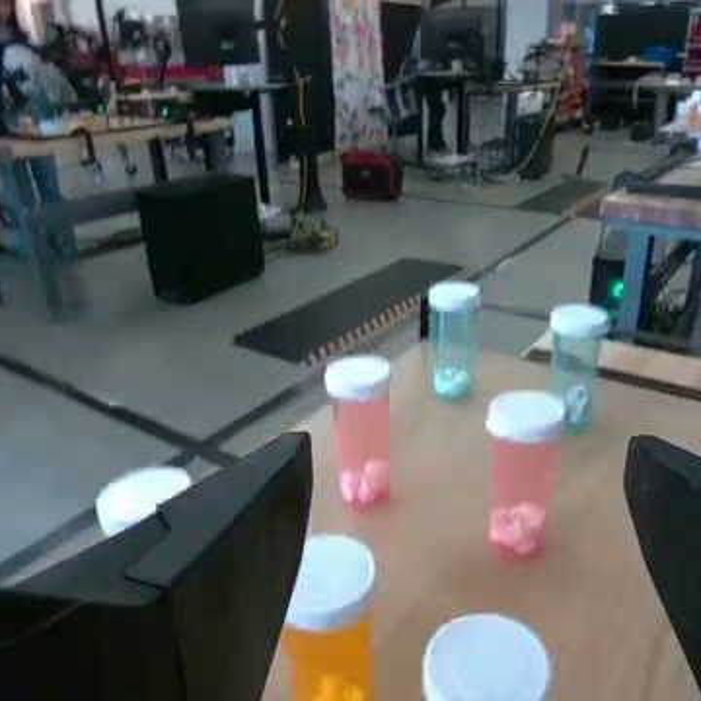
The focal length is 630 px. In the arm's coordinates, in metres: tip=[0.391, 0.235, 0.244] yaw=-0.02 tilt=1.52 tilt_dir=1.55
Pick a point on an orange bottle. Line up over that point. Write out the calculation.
Orange bottle: pixel (326, 614)
Going straight down, the gripper lands at: (478, 676)
Gap right in the picture ≈ -0.034 m
Gap up in the picture ≈ 0.018 m
Picture right, in the arm's axes = (cos(yaw), sin(yaw)) = (cos(-0.02), sin(-0.02)) = (1.000, -0.020)
Picture up, in the arm's axes = (-sin(yaw), cos(yaw)) = (0.020, 1.000)
Move = gap right × picture right + gap up × picture up = -0.034 × (1.000, -0.020) + 0.018 × (0.020, 1.000) = (-0.034, 0.019) m
Target = tip + move = (0.391, 0.235) + (-0.034, 0.019) = (0.357, 0.254) m
Length of the move = √((-0.034)² + 0.019²) = 0.039 m
Lined up already (within 0.02 m)? 0.039 ≥ 0.02, so no
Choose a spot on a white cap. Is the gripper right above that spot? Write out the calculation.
White cap: pixel (483, 659)
Going straight down, the gripper lands at: (478, 676)
Gap right in the picture ≈ 0.001 m
Gap up in the picture ≈ 0.004 m
Picture right, in the arm's axes = (cos(yaw), sin(yaw)) = (cos(-0.02), sin(-0.02)) = (1.000, -0.020)
Picture up, in the arm's axes = (-sin(yaw), cos(yaw)) = (0.020, 1.000)
Move = gap right × picture right + gap up × picture up = 0.001 × (1.000, -0.020) + 0.004 × (0.020, 1.000) = (0.001, 0.004) m
Target = tip + move = (0.391, 0.235) + (0.001, 0.004) = (0.392, 0.239) m
Length of the move = √(0.001² + 0.004²) = 0.004 m
Lined up (within 0.02 m)? 0.004 < 0.02, so yes
